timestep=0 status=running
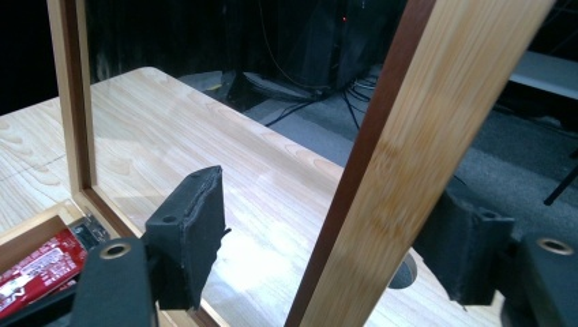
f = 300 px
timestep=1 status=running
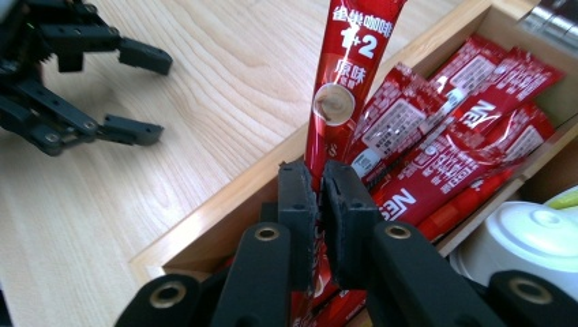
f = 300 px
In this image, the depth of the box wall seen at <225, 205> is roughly 0.13 m.
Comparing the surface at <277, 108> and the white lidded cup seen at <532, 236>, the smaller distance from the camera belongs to the white lidded cup seen at <532, 236>.
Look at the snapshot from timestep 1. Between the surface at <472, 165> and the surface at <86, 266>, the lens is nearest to the surface at <472, 165>.
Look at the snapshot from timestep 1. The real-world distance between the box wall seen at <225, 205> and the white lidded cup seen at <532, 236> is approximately 0.12 m.
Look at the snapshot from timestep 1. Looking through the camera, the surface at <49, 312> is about 0.20 m away.
